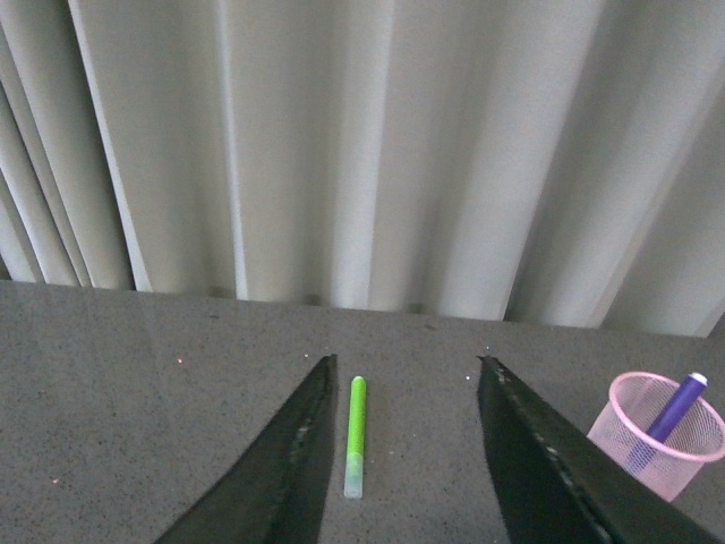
**Question:** depth from camera for the spot at pixel x=360, y=502
**Answer:** about 38.6 centimeters

**Question:** Say the depth of the spot at pixel x=247, y=116.
**Answer:** about 46.9 centimeters

**Question:** Range to the spot at pixel x=160, y=61?
**Answer:** about 46.2 centimeters

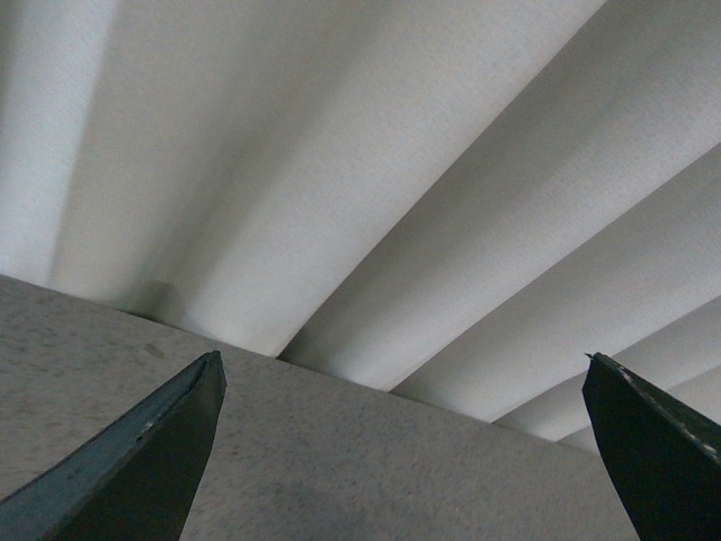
**Question:** depth from camera for the spot at pixel x=488, y=244
**Answer:** about 33.7 centimeters

**Question:** Say the depth of the spot at pixel x=59, y=145.
**Answer:** about 23.5 centimeters

**Question:** Range to the spot at pixel x=152, y=216?
**Answer:** about 30.6 centimeters

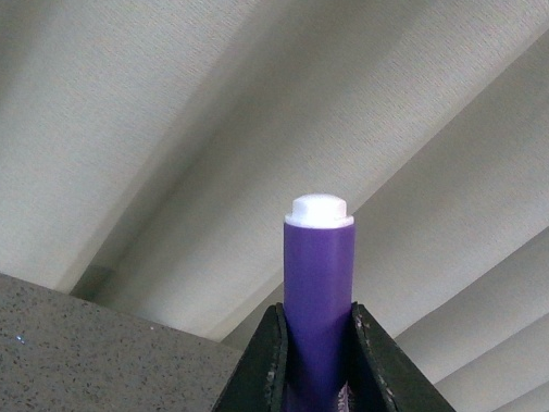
**Question:** depth from camera for the spot at pixel x=186, y=83
**Answer:** about 22.6 centimeters

**Question:** Say the depth of the spot at pixel x=50, y=16.
**Answer:** about 22.1 centimeters

**Question:** Range to the spot at pixel x=500, y=130?
**Answer:** about 33.3 centimeters

